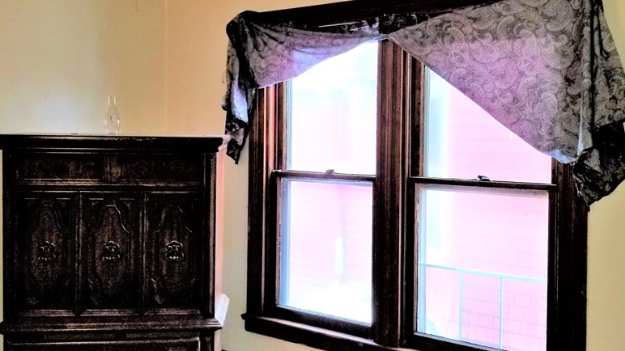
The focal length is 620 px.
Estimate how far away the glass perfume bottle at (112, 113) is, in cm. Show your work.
Opposite edges: (112, 95), (112, 135)
True size ≈ 20.1 cm
Size in the image = 135 - 95 = 40 px
Depth = focal length × true size / size in the image = 620 × 20.1 / 40 = 311.6 cm
